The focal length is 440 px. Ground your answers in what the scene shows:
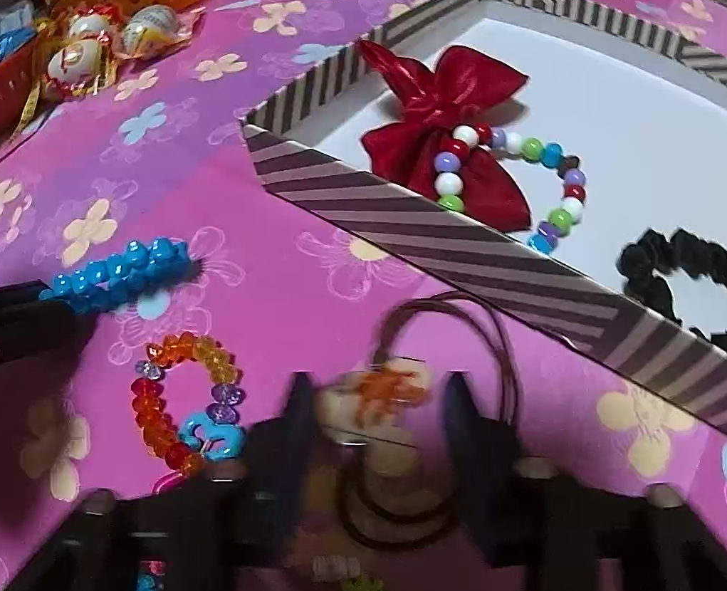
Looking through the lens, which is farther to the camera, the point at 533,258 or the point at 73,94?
the point at 73,94

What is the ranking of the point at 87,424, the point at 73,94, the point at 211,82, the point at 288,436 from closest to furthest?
1. the point at 288,436
2. the point at 87,424
3. the point at 211,82
4. the point at 73,94

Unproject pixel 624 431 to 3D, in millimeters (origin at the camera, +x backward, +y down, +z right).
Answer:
(-115, 43, 81)

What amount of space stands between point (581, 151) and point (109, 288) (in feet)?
0.694

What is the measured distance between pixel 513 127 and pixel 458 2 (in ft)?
0.379

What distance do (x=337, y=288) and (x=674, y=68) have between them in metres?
0.258

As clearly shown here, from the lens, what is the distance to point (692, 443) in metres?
0.107

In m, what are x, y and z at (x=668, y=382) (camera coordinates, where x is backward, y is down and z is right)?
(-0.107, 0.027, 0.091)

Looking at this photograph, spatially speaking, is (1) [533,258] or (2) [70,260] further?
(2) [70,260]

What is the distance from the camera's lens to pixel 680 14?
298 mm

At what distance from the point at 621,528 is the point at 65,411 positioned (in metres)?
0.176

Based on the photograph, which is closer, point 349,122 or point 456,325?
point 456,325

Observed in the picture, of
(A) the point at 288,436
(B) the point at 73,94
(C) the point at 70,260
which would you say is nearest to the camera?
(A) the point at 288,436

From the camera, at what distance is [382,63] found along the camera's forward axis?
6.88 inches

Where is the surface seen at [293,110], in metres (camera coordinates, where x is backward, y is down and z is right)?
(-0.173, -0.078, -0.030)

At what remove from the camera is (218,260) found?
0.168 m

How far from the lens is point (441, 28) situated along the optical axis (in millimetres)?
231

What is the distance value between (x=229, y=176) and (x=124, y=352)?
0.313 feet

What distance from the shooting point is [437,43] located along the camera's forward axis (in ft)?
0.773

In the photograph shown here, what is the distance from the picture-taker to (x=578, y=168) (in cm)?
16.7

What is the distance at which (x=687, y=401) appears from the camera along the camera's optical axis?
107 millimetres

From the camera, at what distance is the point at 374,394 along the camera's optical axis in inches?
5.08

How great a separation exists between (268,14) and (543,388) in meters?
0.330
